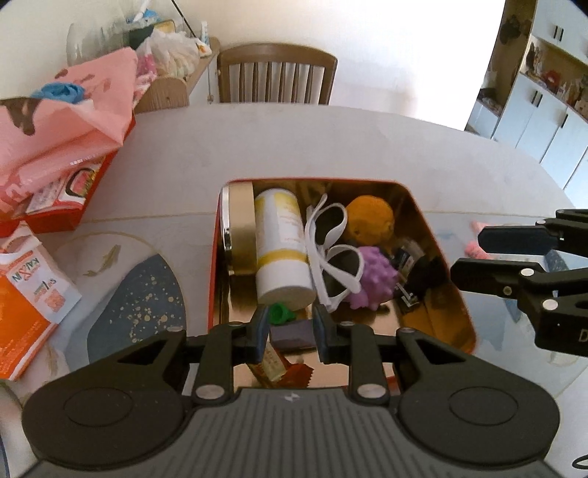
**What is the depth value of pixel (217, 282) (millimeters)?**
Approximately 181mm

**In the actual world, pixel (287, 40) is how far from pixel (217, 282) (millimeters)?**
Approximately 1068mm

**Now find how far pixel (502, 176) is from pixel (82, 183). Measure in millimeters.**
Approximately 665mm

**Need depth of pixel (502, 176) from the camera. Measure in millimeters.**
Approximately 428mm

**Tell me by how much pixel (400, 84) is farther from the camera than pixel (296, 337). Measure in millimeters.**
Approximately 846mm

